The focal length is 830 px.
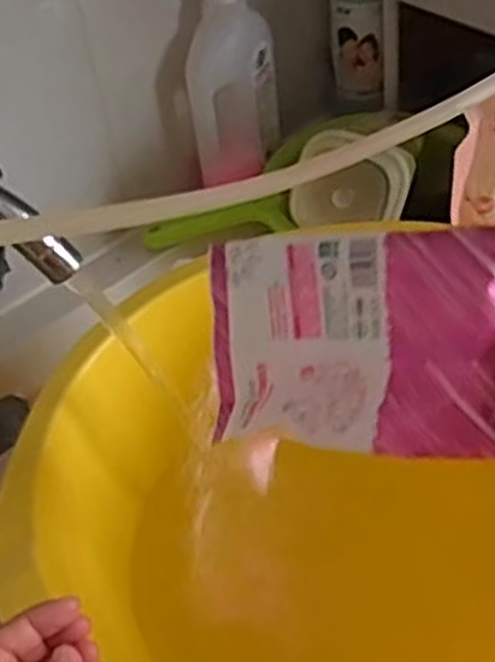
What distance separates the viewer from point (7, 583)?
45.2cm

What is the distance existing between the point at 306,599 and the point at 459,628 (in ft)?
0.342

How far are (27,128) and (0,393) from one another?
8.61 inches

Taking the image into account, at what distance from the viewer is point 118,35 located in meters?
0.728

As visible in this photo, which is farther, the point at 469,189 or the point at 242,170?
the point at 242,170

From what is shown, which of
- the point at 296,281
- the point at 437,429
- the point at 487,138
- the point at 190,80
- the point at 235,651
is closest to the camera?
the point at 437,429

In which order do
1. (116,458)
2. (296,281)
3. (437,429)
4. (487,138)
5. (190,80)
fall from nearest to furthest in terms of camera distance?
(437,429) → (296,281) → (116,458) → (487,138) → (190,80)

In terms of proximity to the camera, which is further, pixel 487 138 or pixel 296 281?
pixel 487 138

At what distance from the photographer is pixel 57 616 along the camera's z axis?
380mm

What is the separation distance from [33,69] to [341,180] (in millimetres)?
262

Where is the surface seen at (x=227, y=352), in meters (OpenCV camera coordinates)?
(-0.012, 0.013, 0.486)

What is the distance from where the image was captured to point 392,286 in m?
0.427

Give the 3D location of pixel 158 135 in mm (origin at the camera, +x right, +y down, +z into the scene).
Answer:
(-83, -182, 794)

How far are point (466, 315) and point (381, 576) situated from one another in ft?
0.771

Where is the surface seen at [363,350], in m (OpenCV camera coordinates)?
(0.062, 0.010, 0.443)

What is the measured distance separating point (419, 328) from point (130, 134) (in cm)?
44.0

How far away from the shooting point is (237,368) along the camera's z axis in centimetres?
48.3

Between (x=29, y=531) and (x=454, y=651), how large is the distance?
286mm

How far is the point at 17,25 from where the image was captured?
26.15 inches

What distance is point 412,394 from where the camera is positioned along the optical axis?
417 millimetres

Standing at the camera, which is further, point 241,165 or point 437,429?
point 241,165

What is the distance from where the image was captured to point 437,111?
34.4 cm

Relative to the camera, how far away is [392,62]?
863 mm
